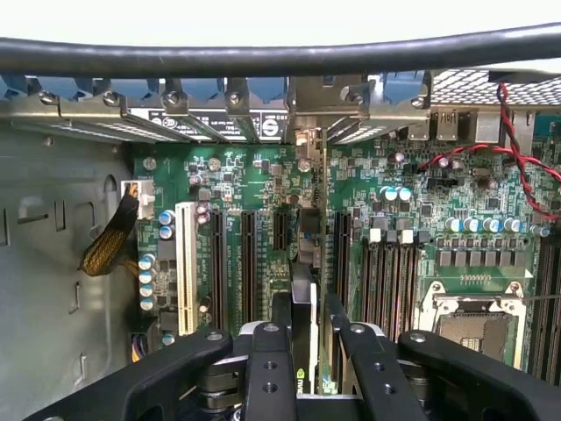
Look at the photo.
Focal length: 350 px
Farther one, the gpu at (302, 285) or the open processor socket at (473, 330)?
Answer:
The open processor socket
how far away is the open processor socket at (473, 330) from the green motherboard at (412, 184)
In millimetres, please. No need to be exact.
Answer:
112 mm
camera to the green motherboard at (412, 184) distance pls
In millimetres, please. No need to be exact.
Answer:
228 mm
what is distance of the spot at (323, 117) to the camera
In millimetres, please. No need to be exact.
Answer:
122 mm
Estimate how far from the lens the spot at (442, 273) is. In millimetres, please. No need to be exact.
Answer:
235 mm
Give the depth of the spot at (337, 270) relative to the camera. In millimetres, please. No need to be exact.
Answer:
227 mm
